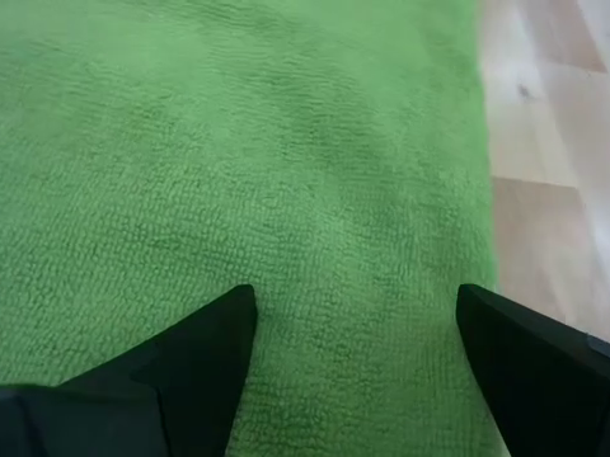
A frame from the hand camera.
Question: Which is closest to the camera between the surface at <247, 196> and the surface at <525, 78>?
Answer: surface at <247, 196>

Question: In this image, is the cloth at <356, 306> over 20 centimeters away from the camera? Write 1 for yes and 0 for no.
Answer: 0

Question: dist the surface at <247, 196> to the cloth at <356, 306> in cm?
Answer: 4.3

